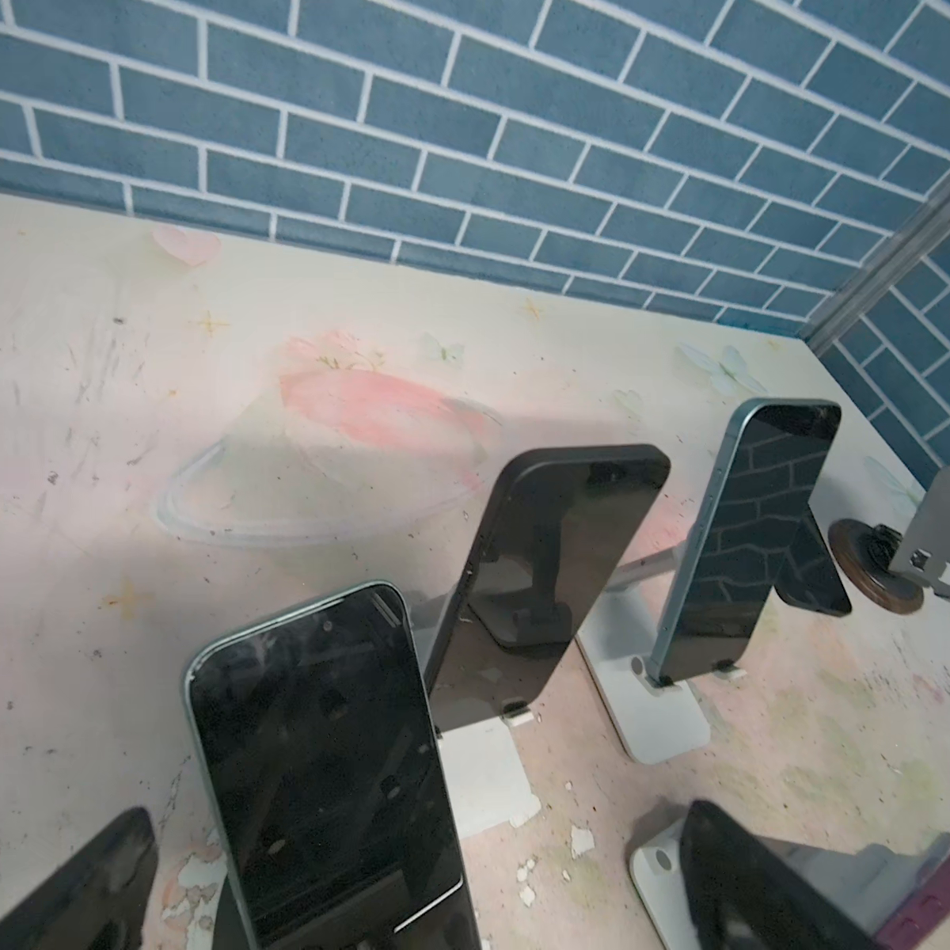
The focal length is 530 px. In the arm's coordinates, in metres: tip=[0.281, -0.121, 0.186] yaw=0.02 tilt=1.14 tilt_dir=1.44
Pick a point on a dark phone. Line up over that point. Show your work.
Dark phone: at (324, 757)
Going straight down, the gripper lands at: (321, 878)
Offset right in the picture ≈ -0.004 m
Offset up in the picture ≈ 0.027 m
Picture right, in the arm's axes = (cos(yaw), sin(yaw)) = (cos(0.02), sin(0.02)) = (1.000, 0.020)
Picture up, in the arm's axes = (-sin(yaw), cos(yaw)) = (-0.020, 1.000)
Move = offset right · picture right + offset up · picture up = -0.004 · (1.000, 0.020) + 0.027 · (-0.020, 1.000) = (-0.005, 0.027) m
Goal = tip + move = (0.281, -0.121) + (-0.005, 0.027) = (0.276, -0.094) m
Distance to move = √((-0.005)² + 0.027²) = 0.027 m
Already lined up (within 0.02 m)? 0.027 ≥ 0.02, so no
